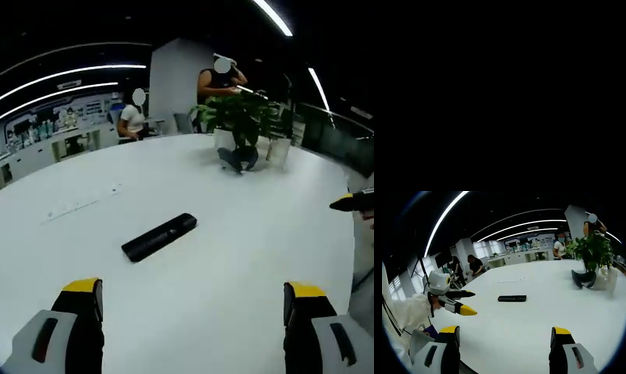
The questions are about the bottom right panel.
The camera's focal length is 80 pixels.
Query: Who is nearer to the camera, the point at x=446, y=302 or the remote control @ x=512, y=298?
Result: point at x=446, y=302
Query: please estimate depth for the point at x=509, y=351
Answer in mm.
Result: 179
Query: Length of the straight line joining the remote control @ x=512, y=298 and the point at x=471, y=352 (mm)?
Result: 299
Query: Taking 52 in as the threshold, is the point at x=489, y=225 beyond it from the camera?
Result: yes
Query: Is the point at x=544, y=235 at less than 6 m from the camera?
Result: yes
